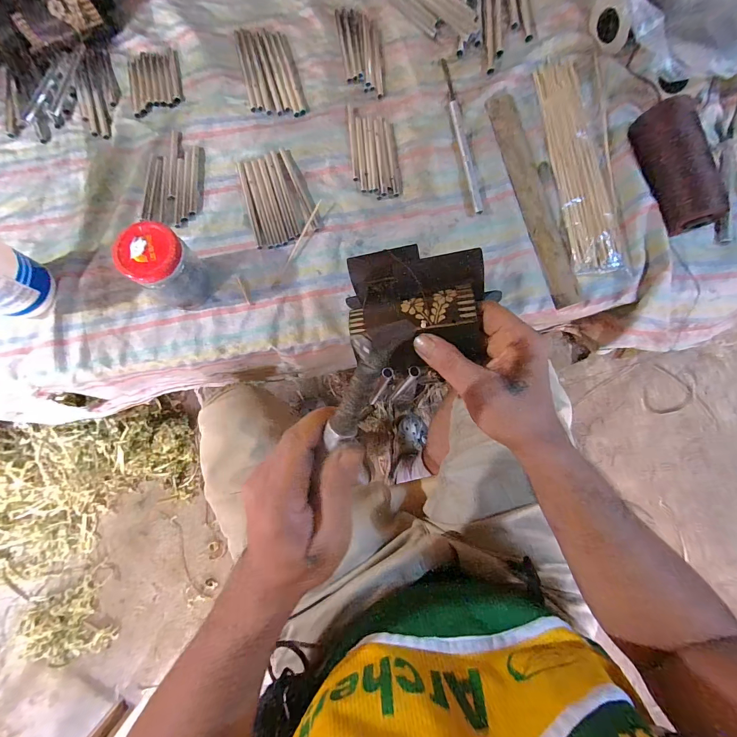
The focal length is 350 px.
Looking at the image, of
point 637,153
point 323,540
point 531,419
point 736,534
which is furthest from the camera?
point 736,534

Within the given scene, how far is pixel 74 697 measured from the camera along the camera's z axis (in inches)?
32.92

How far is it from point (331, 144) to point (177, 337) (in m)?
0.327

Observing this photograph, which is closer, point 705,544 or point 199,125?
point 199,125

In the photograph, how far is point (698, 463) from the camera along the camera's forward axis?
0.808 metres

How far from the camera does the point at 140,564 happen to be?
2.903 feet

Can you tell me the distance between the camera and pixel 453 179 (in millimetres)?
466

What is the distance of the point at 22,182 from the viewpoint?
467mm

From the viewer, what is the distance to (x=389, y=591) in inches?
15.70

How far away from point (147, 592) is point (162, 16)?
45.84 inches

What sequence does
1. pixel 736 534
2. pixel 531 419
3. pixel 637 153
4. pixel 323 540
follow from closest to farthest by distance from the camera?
pixel 323 540, pixel 531 419, pixel 637 153, pixel 736 534

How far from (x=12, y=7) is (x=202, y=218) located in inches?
13.84

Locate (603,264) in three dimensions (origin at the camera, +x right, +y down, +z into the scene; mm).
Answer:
(296, -131, 437)

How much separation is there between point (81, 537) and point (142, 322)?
0.791m

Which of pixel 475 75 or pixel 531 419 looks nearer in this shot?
pixel 531 419

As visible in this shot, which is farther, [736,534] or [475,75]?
[736,534]

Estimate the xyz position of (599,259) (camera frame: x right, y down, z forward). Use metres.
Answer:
(0.291, -0.137, 0.438)

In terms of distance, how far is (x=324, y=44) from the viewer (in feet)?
1.624

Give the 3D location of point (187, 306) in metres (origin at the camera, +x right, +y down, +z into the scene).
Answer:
(-0.224, -0.077, 0.430)

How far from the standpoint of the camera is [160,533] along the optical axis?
0.897 metres

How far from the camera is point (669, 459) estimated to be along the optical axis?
2.723 feet

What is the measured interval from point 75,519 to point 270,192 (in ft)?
3.091

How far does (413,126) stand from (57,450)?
970mm
